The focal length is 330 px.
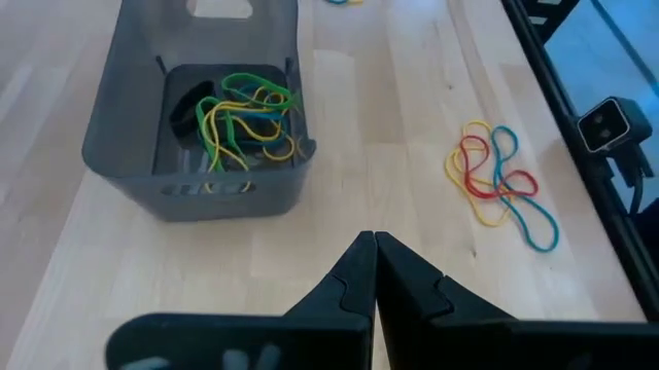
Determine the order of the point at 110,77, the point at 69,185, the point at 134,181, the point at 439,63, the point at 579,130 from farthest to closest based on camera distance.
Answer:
the point at 439,63, the point at 579,130, the point at 69,185, the point at 110,77, the point at 134,181

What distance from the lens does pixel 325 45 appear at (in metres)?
0.388

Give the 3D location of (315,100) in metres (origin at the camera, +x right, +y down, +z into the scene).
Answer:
(-0.017, -0.091, 0.344)

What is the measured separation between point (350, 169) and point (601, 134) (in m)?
0.259

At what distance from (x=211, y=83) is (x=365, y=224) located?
0.622 feet

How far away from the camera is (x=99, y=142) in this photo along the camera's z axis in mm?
204

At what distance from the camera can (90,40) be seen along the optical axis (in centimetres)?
34.2

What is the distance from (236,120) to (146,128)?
0.238 ft

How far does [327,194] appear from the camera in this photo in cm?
29.1

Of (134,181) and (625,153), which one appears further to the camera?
(625,153)

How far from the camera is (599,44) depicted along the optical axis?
194.0 centimetres

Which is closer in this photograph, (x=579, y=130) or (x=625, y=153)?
(x=625, y=153)

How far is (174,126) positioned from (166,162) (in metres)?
0.032

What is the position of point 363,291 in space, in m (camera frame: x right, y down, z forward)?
(0.006, 0.020, 0.066)

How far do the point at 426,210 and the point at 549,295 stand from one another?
0.393 ft

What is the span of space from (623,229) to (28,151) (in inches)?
20.82

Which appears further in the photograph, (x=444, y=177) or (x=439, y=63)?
(x=439, y=63)

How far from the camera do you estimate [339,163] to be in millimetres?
308

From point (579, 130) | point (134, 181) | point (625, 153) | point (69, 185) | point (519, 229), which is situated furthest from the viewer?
point (579, 130)

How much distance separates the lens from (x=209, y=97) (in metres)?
0.305

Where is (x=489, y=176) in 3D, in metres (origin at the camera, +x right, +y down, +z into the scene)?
(0.154, -0.012, 0.326)

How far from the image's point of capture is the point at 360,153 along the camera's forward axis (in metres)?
0.318

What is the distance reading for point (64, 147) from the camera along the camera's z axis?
0.278 meters
